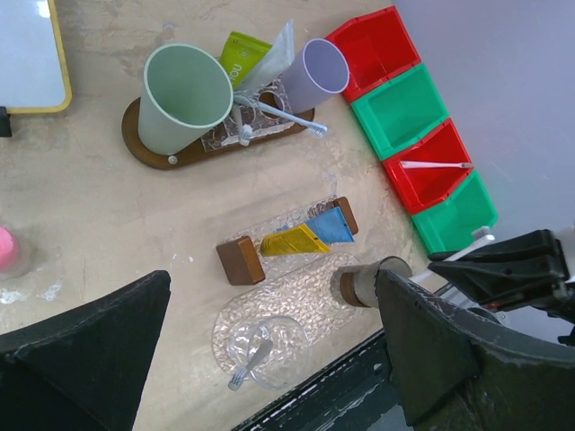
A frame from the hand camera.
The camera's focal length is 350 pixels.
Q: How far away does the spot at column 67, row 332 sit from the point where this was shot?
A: Approximately 8.1 cm
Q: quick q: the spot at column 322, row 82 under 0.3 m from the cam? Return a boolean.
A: False
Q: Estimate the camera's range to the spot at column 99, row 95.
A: Approximately 43.8 cm
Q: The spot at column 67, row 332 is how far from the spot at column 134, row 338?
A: Approximately 3.4 cm
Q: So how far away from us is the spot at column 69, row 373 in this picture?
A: Approximately 8.0 cm
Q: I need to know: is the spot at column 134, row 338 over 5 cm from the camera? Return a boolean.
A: True
